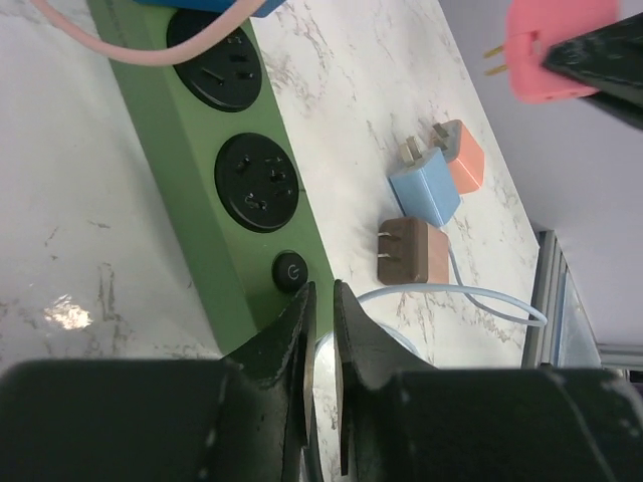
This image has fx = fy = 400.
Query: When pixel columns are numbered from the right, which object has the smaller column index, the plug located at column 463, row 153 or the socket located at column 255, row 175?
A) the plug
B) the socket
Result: A
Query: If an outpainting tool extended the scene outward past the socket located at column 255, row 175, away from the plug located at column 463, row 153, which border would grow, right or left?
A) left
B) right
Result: A
